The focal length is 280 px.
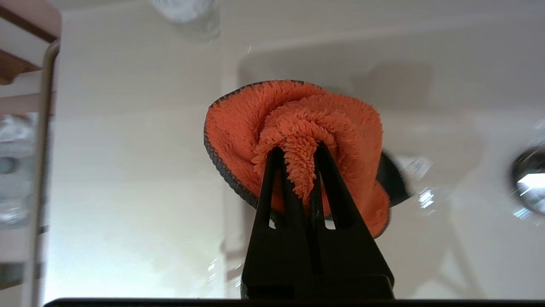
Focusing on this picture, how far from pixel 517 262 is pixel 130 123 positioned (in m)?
0.43

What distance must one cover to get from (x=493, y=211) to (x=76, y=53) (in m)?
0.52

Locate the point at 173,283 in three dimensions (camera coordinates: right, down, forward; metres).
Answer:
(-0.099, 0.127, 0.278)

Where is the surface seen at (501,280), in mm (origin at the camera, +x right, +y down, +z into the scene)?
(228, 121, 271)

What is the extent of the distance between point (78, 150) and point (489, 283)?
469 millimetres

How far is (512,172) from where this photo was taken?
281mm

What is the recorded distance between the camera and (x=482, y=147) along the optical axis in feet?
0.95

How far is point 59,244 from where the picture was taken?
308 millimetres

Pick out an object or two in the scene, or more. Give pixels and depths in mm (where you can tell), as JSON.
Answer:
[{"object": "towel", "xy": [298, 115]}, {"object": "counter", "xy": [127, 170], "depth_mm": 311}]

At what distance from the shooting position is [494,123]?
286 millimetres

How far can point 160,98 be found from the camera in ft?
1.05

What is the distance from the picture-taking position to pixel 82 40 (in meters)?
0.36

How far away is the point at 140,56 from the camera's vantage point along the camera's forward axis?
1.109 feet

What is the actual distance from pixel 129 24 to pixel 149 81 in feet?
0.29

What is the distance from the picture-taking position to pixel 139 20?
13.69 inches
